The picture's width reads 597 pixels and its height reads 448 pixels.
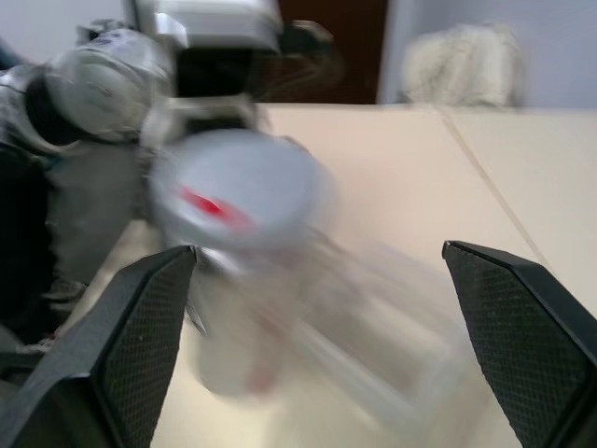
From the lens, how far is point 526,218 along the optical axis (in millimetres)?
392

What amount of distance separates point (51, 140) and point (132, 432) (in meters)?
0.291

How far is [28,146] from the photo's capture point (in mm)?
293

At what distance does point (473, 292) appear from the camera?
88 mm

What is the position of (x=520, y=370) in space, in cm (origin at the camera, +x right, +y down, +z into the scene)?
(4.4, 2.9, 7.0)

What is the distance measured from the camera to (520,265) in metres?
0.074

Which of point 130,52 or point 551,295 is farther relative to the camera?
point 130,52

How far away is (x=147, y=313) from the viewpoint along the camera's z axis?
7.0 cm

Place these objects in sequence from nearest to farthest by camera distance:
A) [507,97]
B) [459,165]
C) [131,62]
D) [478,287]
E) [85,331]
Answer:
[85,331], [478,287], [131,62], [459,165], [507,97]

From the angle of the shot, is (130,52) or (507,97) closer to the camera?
(130,52)

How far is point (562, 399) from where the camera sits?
0.060 m

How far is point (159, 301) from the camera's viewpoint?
3.00 inches

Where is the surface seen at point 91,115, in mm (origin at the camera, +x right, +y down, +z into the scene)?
(-133, -70, 243)

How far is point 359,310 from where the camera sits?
11.22 inches

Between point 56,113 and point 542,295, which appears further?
point 56,113

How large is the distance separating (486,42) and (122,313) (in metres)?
1.244

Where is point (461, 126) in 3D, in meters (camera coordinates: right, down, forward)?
(0.269, -0.151, 0.583)

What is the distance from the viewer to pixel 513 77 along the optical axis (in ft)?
3.384

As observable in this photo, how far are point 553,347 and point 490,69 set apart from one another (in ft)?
3.743

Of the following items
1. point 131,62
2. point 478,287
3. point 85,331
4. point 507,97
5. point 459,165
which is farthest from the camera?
point 507,97

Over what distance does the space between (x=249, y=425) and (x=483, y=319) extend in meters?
0.185

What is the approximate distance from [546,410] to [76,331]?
0.270ft

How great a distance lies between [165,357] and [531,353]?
0.073 metres
